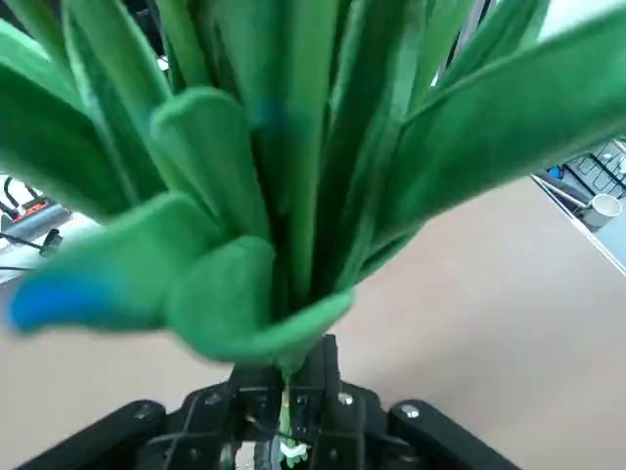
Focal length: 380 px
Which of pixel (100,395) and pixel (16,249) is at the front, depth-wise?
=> Pixel (100,395), it seems.
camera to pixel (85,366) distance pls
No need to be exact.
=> Depth: 50 cm.
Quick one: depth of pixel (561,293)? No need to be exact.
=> Close to 52 cm.
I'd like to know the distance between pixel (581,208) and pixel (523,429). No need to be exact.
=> My estimate is 115 cm.
